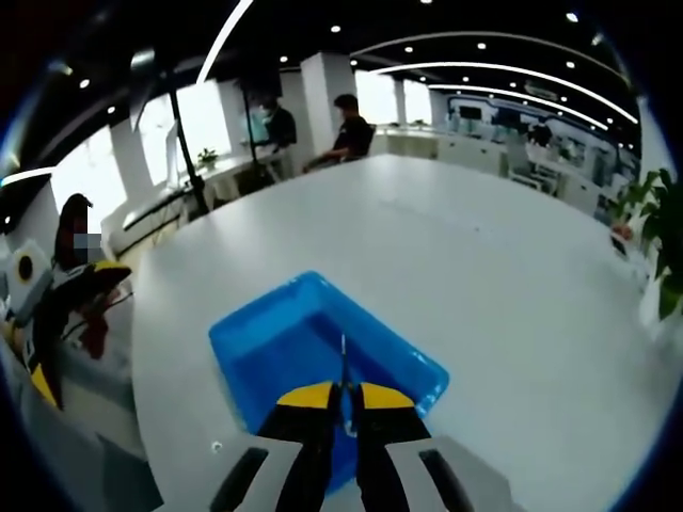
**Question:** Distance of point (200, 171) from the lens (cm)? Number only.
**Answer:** 216.1

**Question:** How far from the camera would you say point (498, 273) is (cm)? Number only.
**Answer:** 27.3

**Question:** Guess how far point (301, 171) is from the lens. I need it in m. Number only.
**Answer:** 2.137

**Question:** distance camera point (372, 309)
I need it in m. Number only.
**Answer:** 0.253

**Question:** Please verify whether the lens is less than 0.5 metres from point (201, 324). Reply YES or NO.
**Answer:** YES.

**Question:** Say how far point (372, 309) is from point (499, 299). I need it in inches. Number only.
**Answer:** 6.5

